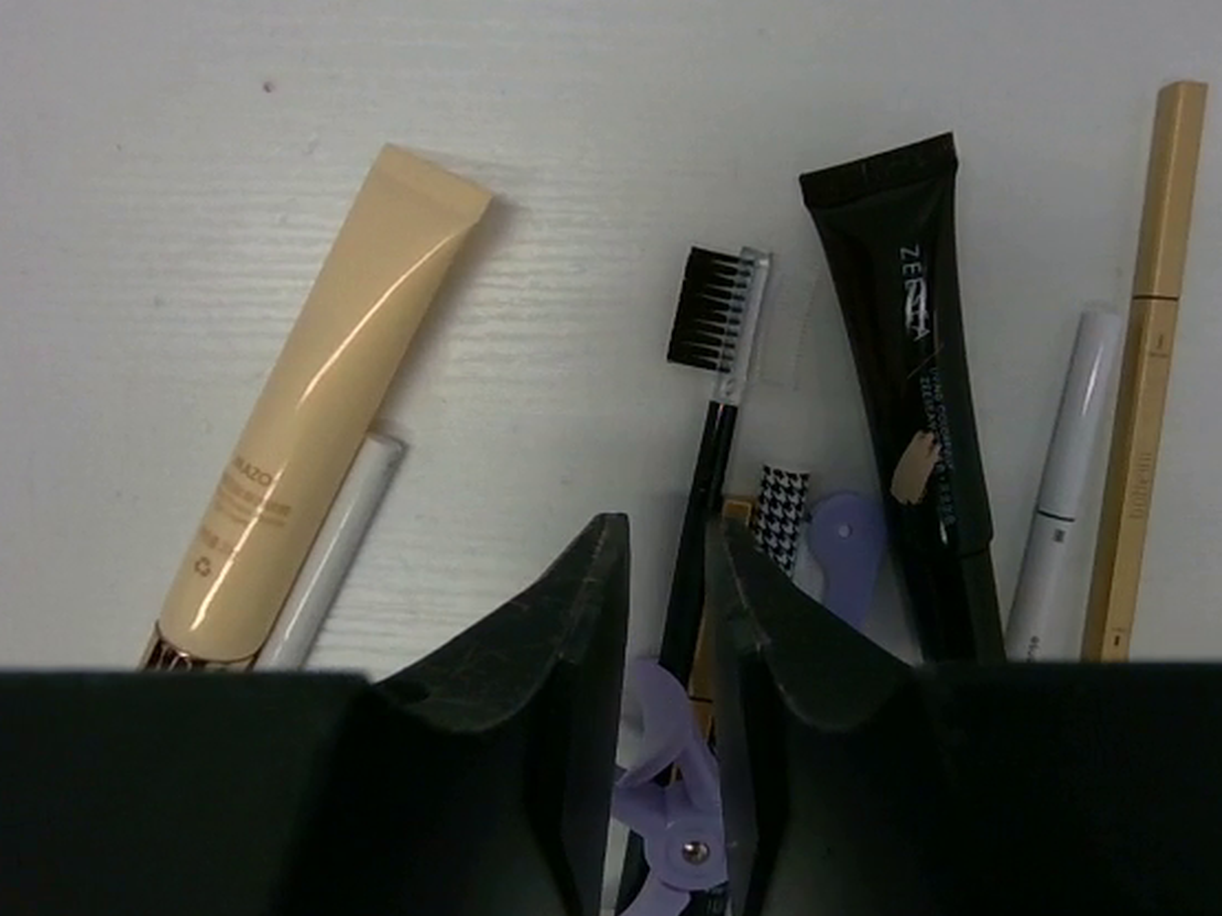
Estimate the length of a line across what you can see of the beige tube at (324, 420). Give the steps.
Real size: about 1.9 cm
Endpoints: (263, 390), (361, 439)
Size in pixels = sqrt((361 - 263)^2 + (439 - 390)^2) = 110 px
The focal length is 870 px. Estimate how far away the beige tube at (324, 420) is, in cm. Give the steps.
Distance from the camera = focal length * real size / size in pixels = 870 * 1.9 / 110 = 15.0 cm
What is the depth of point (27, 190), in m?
0.16
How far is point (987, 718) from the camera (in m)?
0.03
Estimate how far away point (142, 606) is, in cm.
16.9
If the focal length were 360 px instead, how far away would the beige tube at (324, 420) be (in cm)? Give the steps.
Distance from the camera = focal length * real size / size in pixels = 360 * 1.9 / 110 = 6.2 cm
